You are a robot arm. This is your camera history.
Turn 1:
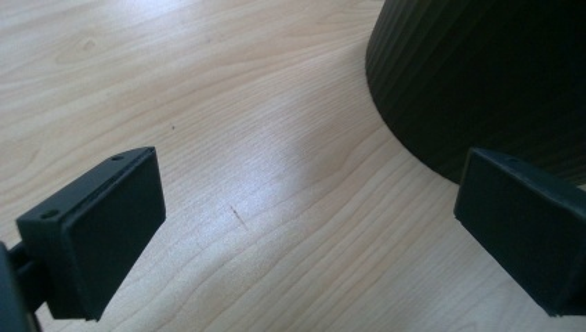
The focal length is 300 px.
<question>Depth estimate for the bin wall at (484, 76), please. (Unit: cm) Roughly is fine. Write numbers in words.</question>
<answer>fifteen centimetres</answer>
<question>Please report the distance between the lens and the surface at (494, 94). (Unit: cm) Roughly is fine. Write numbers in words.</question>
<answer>fifteen centimetres</answer>
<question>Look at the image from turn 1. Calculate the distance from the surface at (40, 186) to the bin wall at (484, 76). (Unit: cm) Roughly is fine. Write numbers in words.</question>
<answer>twenty-five centimetres</answer>
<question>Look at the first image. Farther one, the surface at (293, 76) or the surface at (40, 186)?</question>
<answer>the surface at (293, 76)</answer>
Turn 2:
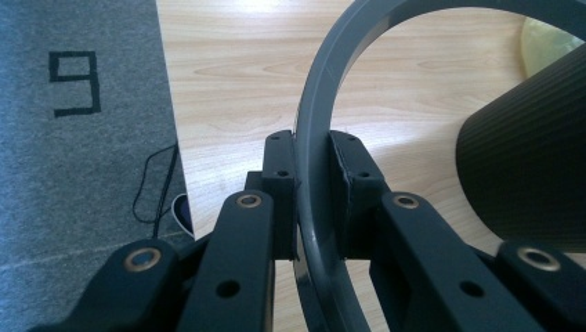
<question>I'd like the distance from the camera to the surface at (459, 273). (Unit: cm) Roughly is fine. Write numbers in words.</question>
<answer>five centimetres</answer>
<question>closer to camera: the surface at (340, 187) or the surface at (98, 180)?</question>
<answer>the surface at (340, 187)</answer>
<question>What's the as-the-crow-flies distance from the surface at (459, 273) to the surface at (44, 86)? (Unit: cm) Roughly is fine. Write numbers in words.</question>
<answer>one hundred fourteen centimetres</answer>
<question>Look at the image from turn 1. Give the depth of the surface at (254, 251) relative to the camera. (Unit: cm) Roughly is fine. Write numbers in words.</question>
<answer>eighteen centimetres</answer>
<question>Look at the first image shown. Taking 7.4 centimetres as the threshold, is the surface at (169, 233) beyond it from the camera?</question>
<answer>yes</answer>
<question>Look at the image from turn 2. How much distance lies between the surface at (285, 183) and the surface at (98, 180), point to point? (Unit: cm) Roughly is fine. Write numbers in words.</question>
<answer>ninety-two centimetres</answer>
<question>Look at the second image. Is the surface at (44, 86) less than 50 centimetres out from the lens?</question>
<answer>no</answer>
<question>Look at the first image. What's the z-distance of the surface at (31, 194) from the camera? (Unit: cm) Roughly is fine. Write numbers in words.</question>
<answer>seventeen centimetres</answer>
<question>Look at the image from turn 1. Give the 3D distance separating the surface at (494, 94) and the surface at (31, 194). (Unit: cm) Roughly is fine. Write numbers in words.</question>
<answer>twenty-six centimetres</answer>
